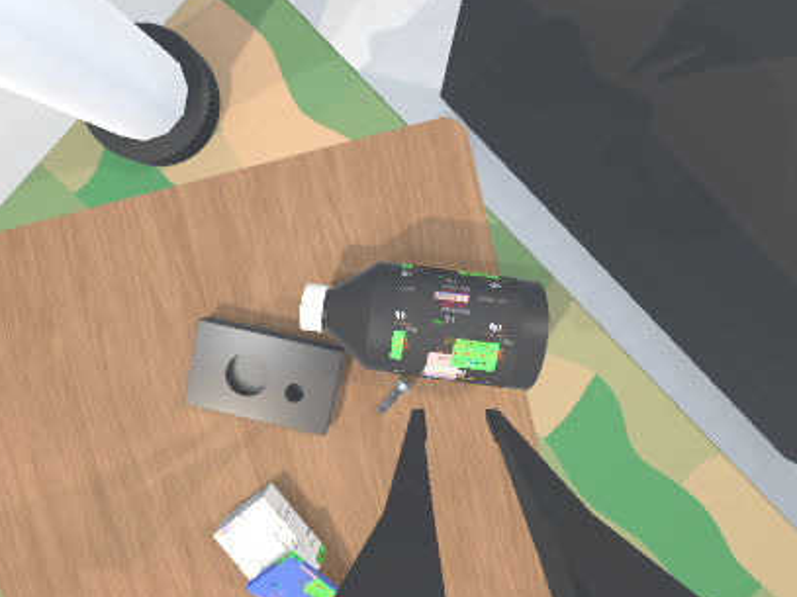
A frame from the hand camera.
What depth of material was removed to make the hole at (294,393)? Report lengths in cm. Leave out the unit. 1.4
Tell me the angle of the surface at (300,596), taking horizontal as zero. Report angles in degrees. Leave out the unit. 16
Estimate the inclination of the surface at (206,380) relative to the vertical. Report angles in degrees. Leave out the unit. 90
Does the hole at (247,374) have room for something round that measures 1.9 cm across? yes
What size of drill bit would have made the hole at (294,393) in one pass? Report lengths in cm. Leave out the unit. 1.4
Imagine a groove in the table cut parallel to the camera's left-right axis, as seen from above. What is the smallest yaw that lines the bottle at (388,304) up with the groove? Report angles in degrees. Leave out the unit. 7
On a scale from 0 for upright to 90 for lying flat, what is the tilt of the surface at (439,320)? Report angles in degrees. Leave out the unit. 78
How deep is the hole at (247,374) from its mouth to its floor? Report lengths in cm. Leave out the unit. 0.8
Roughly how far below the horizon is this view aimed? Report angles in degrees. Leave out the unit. 84
